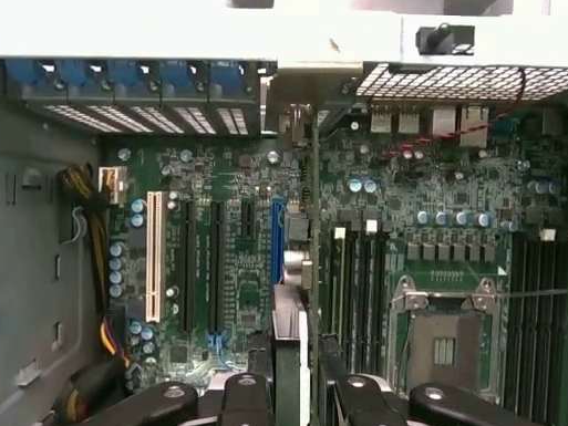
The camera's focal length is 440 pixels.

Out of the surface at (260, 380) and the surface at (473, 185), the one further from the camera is the surface at (473, 185).
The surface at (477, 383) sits 11.9 inches from the camera.
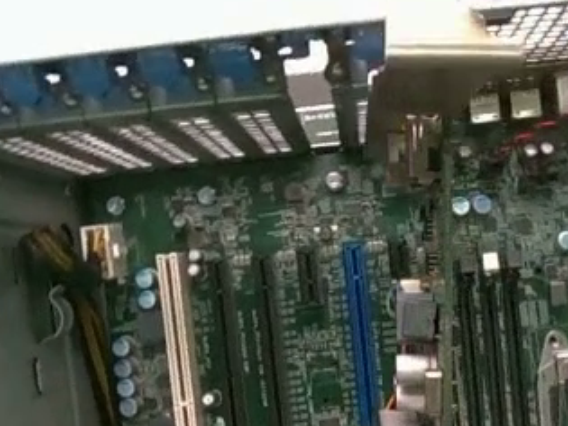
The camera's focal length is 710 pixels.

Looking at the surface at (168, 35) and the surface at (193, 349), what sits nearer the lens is the surface at (168, 35).
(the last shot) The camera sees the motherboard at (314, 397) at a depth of 12.5 inches.
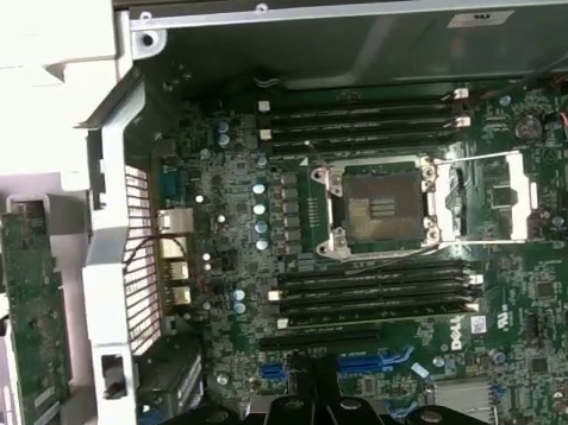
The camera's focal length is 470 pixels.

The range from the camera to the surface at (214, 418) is 3.9 inches.
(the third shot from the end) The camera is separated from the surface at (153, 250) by 11.0 inches.
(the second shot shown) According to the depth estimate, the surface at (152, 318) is 12.8 inches from the camera.
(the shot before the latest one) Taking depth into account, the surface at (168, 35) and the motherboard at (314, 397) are 7.4 inches apart.
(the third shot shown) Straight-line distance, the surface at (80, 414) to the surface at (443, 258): 11.7 inches.
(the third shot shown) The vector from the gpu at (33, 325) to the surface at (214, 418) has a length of 10.0 inches.
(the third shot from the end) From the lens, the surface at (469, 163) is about 11.8 inches away.
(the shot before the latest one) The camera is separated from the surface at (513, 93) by 11.9 inches.
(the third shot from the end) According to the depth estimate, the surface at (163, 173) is 11.1 inches from the camera.
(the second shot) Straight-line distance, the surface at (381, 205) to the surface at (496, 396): 4.0 inches.
